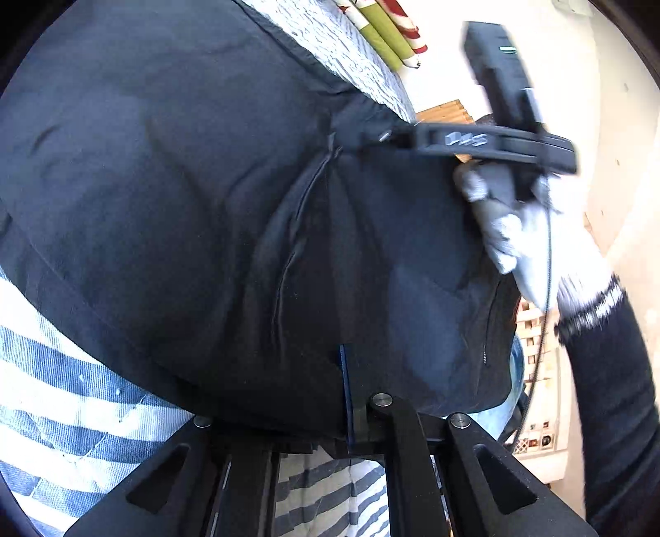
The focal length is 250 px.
[request] How far from the camera would you say the spot at pixel (358, 222) is? (Unit: mm)
[reply] 150
[request] How far from the camera would you say the spot at pixel (399, 372) is? (Unit: mm)
[reply] 147
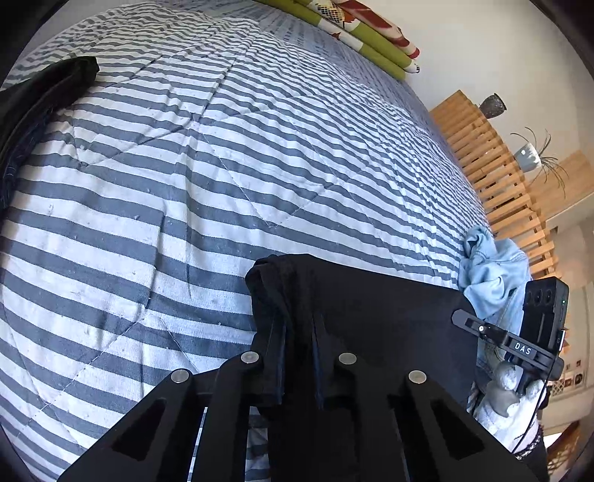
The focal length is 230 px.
[request] How far from the camera would you say the spot at pixel (176, 395) is? (Unit: mm)
[reply] 54
[request] How far from the camera would you say the spot at pixel (170, 307) is? (Unit: mm)
[reply] 105
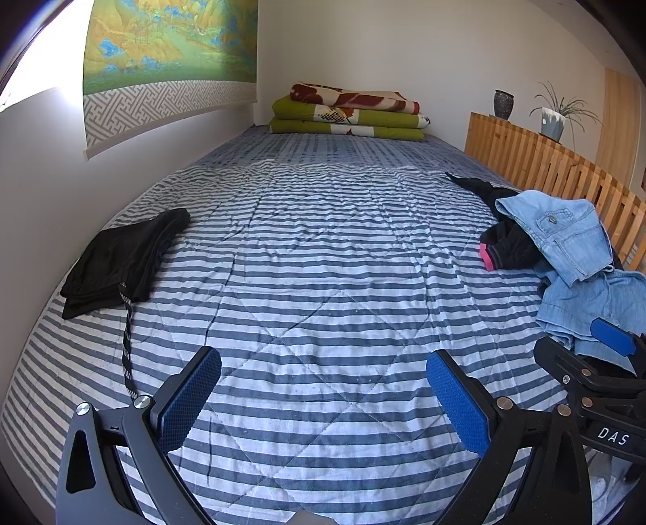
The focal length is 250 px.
[request] How far from the camera would you say the spot at pixel (330, 292) is? (Unit: mm)
[reply] 306
[request] How far from the camera would you say the spot at pixel (280, 129) is? (Unit: mm)
[reply] 1224
